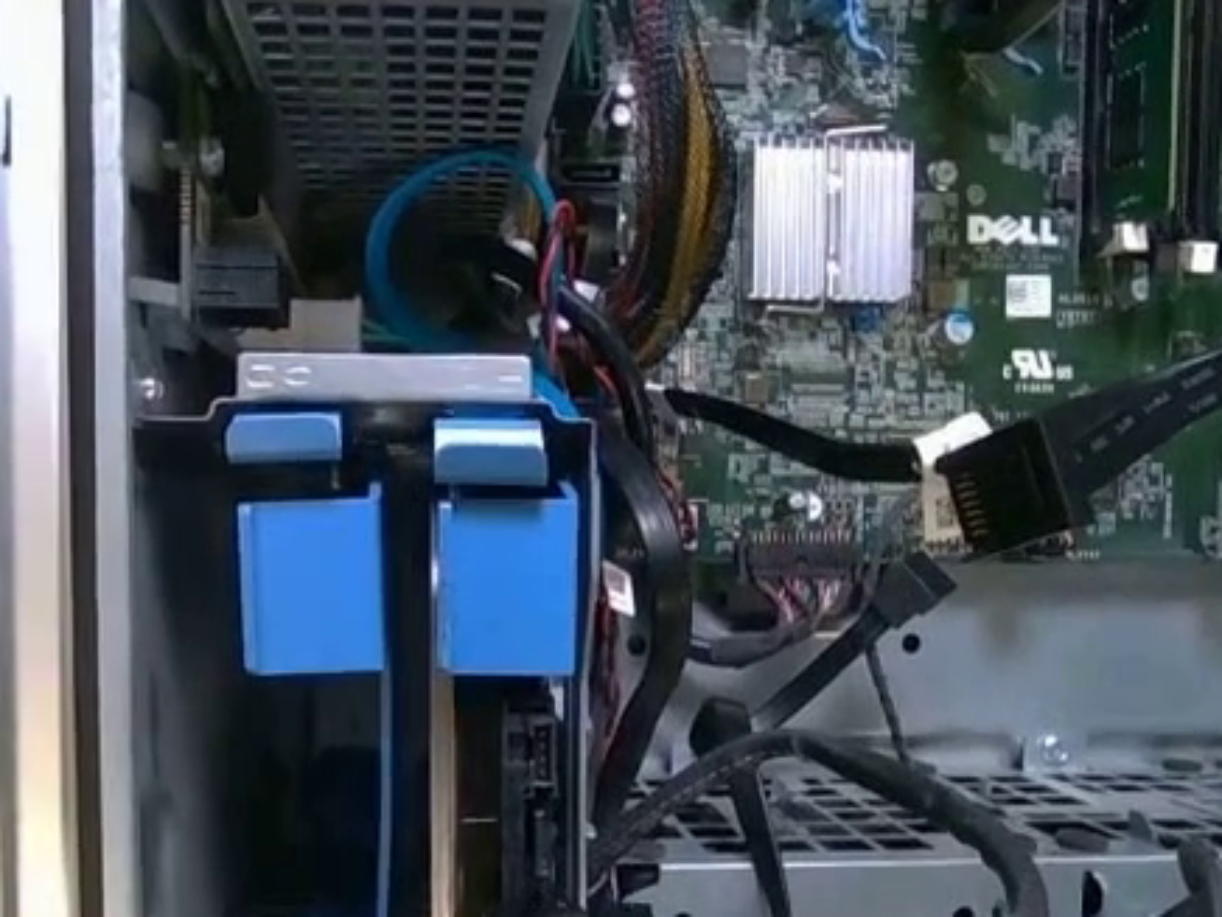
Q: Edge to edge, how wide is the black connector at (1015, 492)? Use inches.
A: 0.6 inches or so.
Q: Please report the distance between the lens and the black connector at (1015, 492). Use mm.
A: Approximately 130 millimetres.
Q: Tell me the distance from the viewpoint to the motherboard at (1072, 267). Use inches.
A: About 12.1 inches.
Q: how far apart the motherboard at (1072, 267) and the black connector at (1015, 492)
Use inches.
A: 8.7 inches or so.
